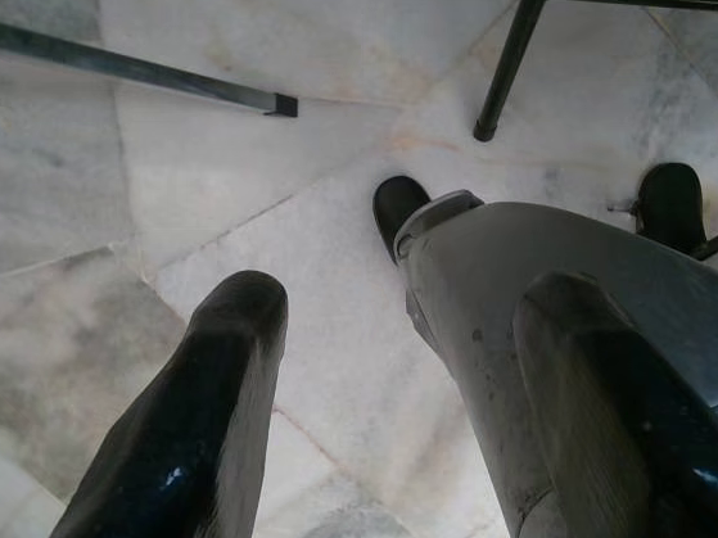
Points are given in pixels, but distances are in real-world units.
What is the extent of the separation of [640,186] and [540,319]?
56.7 centimetres

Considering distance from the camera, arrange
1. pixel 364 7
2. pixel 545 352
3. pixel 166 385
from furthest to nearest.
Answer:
pixel 364 7, pixel 545 352, pixel 166 385

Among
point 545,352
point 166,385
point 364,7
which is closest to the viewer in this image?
point 166,385

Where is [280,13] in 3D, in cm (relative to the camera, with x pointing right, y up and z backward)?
(-8.2, 27.0, -54.7)

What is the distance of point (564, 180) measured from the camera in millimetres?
568

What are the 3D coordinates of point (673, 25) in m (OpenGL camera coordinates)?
(0.337, 0.261, -0.550)

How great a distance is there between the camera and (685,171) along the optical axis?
1.822 feet

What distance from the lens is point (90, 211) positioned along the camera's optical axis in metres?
0.563

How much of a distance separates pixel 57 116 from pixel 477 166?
0.454 meters

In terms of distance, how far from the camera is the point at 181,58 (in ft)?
1.800

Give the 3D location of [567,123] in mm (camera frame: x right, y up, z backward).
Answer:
(227, 158, -560)

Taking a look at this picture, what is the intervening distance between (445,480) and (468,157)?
0.378 metres

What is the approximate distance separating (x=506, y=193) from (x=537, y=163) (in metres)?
0.046

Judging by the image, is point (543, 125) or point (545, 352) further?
point (543, 125)

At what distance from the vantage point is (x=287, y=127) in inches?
22.08

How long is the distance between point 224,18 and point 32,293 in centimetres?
36.8

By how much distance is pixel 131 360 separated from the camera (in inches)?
22.92

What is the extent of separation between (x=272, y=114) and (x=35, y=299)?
0.337 metres

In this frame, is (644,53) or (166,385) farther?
(644,53)

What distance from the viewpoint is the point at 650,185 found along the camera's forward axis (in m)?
0.560

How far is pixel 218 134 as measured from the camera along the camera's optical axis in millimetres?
558

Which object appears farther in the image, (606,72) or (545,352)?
(606,72)

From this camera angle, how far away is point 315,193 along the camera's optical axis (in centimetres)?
57.0
